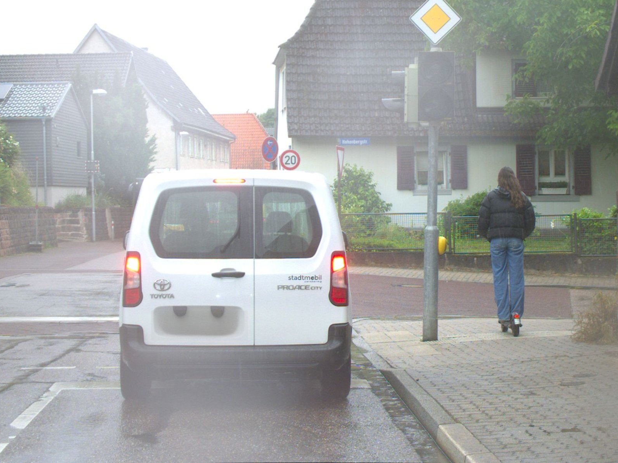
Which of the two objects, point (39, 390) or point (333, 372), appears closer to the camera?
point (333, 372)

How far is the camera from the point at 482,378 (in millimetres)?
10797

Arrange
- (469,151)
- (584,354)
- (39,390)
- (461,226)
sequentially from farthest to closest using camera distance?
(469,151) > (461,226) > (584,354) > (39,390)

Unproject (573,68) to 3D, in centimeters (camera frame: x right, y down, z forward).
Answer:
(646, -396, 3222)

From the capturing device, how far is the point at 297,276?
31.9 feet

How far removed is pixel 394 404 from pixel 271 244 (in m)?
1.59

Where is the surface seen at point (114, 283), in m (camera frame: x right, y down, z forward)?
(-1.41, 0.38, 9.58)

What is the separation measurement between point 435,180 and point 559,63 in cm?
769

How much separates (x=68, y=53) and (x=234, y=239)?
207 feet

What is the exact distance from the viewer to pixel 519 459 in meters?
7.46

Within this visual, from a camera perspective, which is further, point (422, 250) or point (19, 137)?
point (19, 137)

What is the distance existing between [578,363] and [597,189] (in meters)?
27.7

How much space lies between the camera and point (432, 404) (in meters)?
9.58

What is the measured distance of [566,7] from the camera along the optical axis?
30.9 metres

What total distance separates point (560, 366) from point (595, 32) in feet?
65.2

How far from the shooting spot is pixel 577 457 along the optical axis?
294 inches

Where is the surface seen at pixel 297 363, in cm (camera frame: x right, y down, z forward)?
(-8, 96, 966)

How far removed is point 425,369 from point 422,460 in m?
3.64

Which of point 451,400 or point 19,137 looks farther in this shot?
point 19,137

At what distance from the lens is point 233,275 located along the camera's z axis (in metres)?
9.67

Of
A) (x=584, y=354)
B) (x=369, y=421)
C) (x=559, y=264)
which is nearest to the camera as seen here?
(x=369, y=421)

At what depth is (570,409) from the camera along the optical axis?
9151 mm

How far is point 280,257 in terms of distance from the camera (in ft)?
32.1
